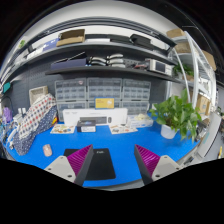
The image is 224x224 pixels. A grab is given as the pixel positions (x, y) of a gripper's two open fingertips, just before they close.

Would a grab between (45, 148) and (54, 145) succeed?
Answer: No

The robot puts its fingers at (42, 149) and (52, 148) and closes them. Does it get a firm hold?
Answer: Yes

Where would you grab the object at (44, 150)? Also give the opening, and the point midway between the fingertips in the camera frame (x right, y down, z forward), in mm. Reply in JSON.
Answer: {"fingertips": [[43, 152], [52, 149]], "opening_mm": 76, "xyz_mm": [-388, 237, 374]}

